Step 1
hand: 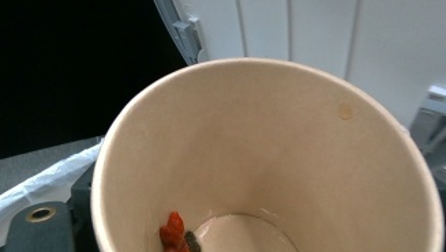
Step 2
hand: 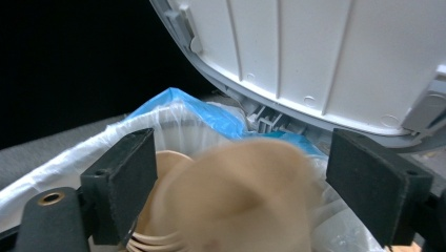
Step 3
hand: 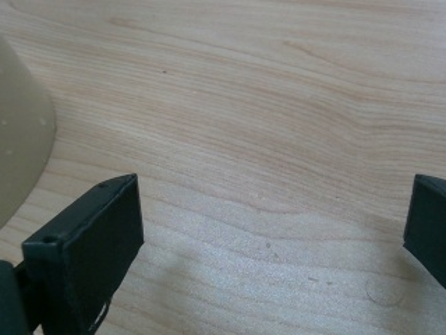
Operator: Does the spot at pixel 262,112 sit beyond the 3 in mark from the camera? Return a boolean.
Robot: true
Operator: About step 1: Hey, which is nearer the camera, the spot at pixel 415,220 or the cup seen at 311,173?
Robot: the spot at pixel 415,220
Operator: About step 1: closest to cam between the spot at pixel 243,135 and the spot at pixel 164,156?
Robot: the spot at pixel 164,156
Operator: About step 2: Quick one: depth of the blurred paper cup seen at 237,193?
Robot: 5.8 in
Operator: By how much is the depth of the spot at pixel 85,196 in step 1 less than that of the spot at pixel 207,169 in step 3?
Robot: 2.4 in
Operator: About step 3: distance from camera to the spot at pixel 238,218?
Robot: 4.6 in
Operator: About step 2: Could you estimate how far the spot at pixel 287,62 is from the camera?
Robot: 5.2 in
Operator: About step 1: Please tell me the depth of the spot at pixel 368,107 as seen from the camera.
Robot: 3.3 in
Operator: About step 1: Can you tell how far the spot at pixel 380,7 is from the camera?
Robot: 4.6 in
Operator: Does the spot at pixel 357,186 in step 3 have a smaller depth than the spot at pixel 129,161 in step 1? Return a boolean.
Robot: false
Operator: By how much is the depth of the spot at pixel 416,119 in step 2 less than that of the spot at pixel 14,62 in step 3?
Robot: 1.9 in
